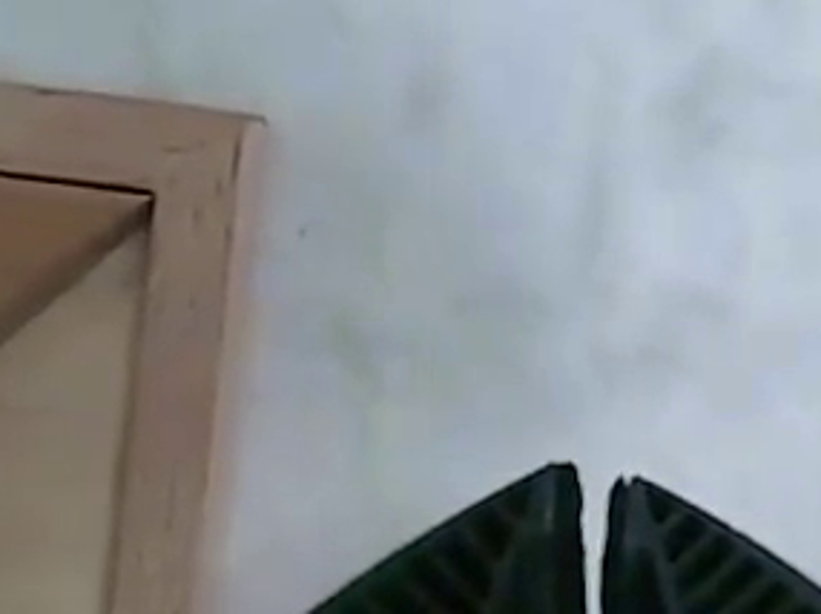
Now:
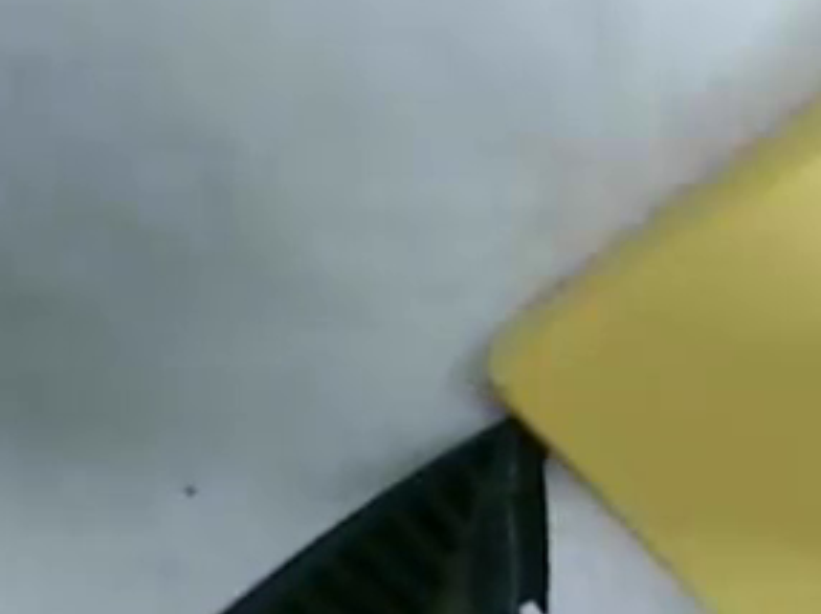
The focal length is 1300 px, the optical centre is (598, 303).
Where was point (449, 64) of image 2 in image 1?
out of view
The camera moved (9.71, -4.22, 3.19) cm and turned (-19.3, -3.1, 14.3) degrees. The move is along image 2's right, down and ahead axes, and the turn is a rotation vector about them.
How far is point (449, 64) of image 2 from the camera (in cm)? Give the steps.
Same point in image 1: out of view, so can't triangulate
Depth by eye ≈ 10.2 cm
